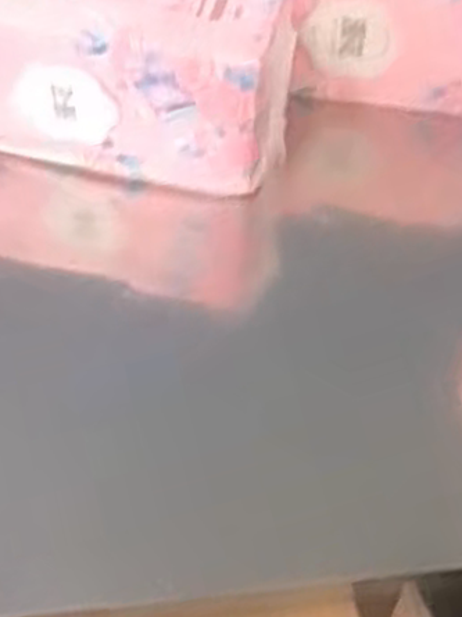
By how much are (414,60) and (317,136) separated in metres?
0.11

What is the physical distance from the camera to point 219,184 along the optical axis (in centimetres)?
72.1

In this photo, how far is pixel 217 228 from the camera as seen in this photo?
754 mm

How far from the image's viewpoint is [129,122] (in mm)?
697

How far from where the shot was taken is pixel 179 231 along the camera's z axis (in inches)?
30.14

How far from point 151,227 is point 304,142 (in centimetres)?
13.9

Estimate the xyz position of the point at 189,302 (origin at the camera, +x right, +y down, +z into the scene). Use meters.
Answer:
(-0.033, -0.005, 0.817)

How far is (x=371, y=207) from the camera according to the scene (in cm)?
87.6

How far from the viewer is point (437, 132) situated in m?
0.78

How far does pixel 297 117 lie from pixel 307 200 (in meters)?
0.10

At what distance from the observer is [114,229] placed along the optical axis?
0.79m

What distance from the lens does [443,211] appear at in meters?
0.87

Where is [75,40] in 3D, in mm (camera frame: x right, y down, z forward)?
(-97, -167, 648)

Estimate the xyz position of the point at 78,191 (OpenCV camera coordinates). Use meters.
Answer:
(-0.113, -0.087, 0.763)

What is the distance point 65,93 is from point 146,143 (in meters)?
0.06

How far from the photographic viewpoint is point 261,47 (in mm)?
636

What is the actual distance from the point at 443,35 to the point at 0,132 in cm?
31.1
